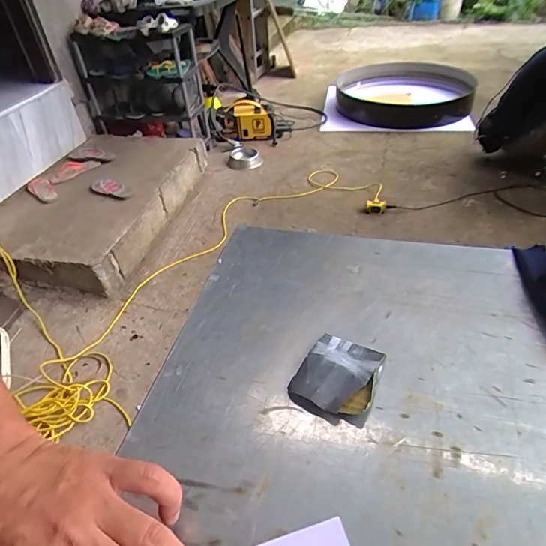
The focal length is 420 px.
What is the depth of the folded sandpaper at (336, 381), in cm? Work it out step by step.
Edge pixels: (288, 383), (370, 410)
Actual size ~ 6.9 cm
Size in the image = sqrt((370 - 288)**2 + (410 - 383)**2) = 86 px
Depth = focal length * actual size / size in the image = 420 * 6.9 / 86 = 33.7 cm
